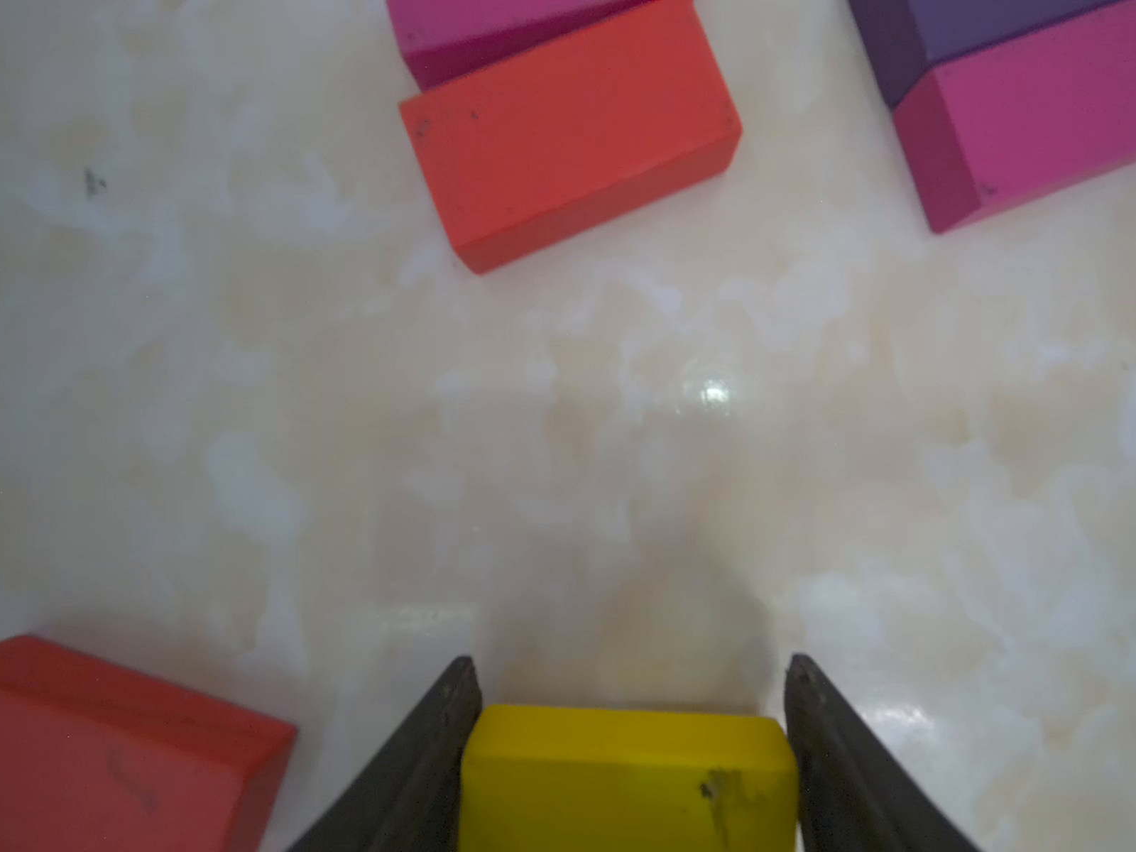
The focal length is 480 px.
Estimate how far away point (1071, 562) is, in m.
0.11
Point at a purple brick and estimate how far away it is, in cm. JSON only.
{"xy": [917, 33], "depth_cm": 9.4}
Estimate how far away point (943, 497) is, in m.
0.11
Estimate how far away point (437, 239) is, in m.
0.10
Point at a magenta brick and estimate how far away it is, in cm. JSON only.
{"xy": [1078, 99], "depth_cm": 9.4}
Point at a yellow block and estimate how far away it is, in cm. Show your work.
Location: (571, 779)
Endpoints: (462, 778), (796, 778)
Span in the image = 796 - 462 = 334 px
Physical span ~ 5.5 cm
Distance = focal length * physical span / span in the image = 480 * 5.5 / 334 = 7.9 cm
